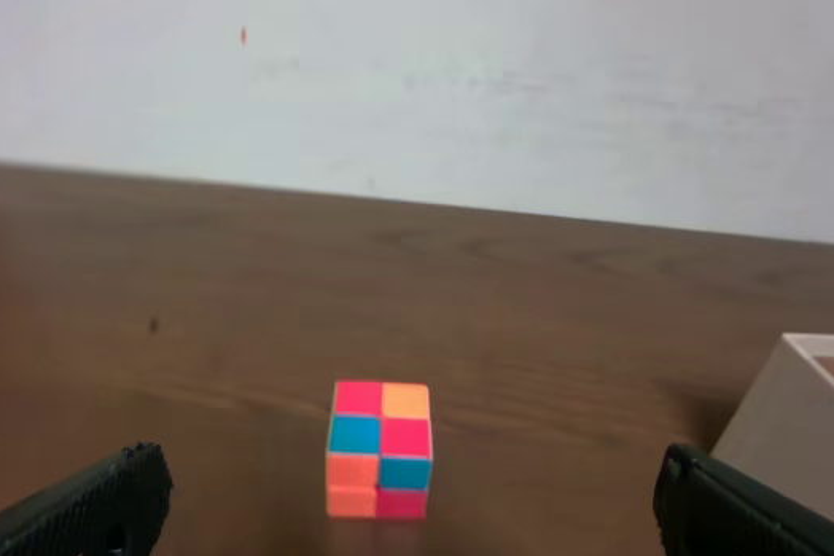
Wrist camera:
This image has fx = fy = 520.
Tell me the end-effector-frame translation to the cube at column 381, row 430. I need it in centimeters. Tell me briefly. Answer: It's 1cm left, 10cm down and 12cm forward in the gripper's frame.
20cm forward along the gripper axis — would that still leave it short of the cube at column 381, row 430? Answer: No
